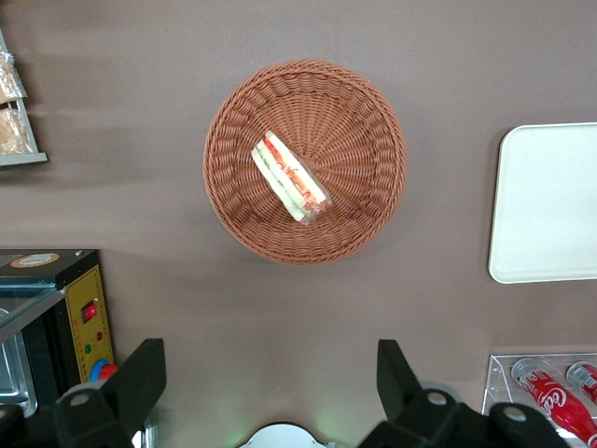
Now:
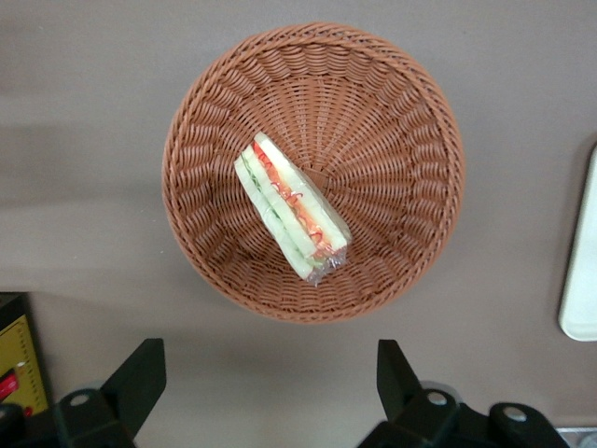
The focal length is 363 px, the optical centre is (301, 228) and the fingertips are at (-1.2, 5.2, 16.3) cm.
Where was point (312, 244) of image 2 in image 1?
[303, 199]
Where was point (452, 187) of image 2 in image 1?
[399, 166]
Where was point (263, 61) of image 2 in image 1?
[271, 83]
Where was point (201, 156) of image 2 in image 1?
[228, 147]
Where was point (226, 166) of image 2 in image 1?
[245, 154]
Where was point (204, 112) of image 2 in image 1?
[232, 117]
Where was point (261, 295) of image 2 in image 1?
[269, 245]
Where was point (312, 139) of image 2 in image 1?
[304, 135]
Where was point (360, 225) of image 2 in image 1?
[339, 196]
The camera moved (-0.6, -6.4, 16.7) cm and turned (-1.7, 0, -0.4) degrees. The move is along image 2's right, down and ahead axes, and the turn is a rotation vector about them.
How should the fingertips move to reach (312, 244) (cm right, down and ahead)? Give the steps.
Same point in image 1: (303, 199)
Lens distortion: small
Corrected for the turn = (303, 199) rotated by (1.7, 0, 0.4) degrees = (303, 188)
Disparity in y = 188 - 244 = -56 px
Pixels from centre = 188 - 228 = -40 px
Depth = (focal length × move down - pixels from centre × move ahead) / disparity = (363 × (-6.4) - (-40) × 16.7) / (-56) = (-2323.2 - (-668)) / (-56) = -1655.2 / (-56) = 29.6 cm
Right of the camera = (x - centre x) × depth / focal length = (312 - 301) × 29.6 / 363 = 0.9 cm
Down from the camera = (y - centre y) × depth / focal length = (244 - 228) × 29.6 / 363 = 1.3 cm
From the fingertips = (right, down, depth) - fingertips = (0.9, 1.3, 29.6) - (-1.2, 5.2, 16.3) = (2.1, -3.9, 13.3) cm
Between the fingers? no
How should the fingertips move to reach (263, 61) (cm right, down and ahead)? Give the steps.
Same point in image 1: (271, 83)
Lens distortion: small
Corrected for the turn = (271, 83) rotated by (1.7, 0, 0.4) degrees = (272, 70)
Disparity in x = 272 - 263 = 9 px, too small to triangulate
Depth ≈ 32.9 cm
Right of the camera ≈ -3.4 cm
Down from the camera ≈ -15.3 cm
From the fingertips = (right, down, depth) - fingertips = (-3.4, -15.3, 32.9) - (-1.2, 5.2, 16.3) = (-2.2, -20.5, 16.6) cm
Between the fingers? no
